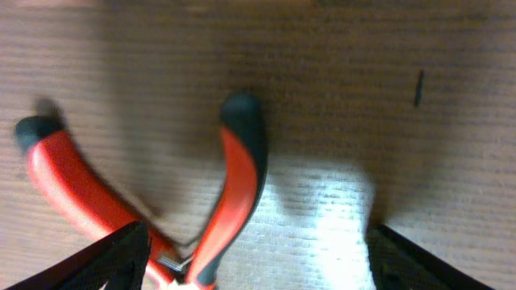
How far is the red-and-black tool handle seen at (244, 140) laterally from where the fingertips are in m?
left by 0.003
The pliers seen at (74, 189) within 0.2 metres of the fingers' ends? True or false?
true
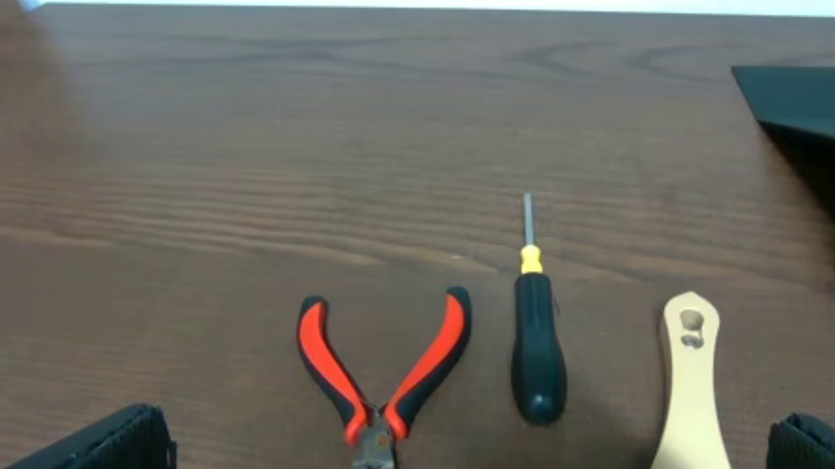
How far is the screwdriver seen at (538, 365) laterally from where the fingertips are in m?
right by 0.028
The red-and-black tool handle seen at (445, 350) within 0.41 metres of the fingers' ends? True or false?
true
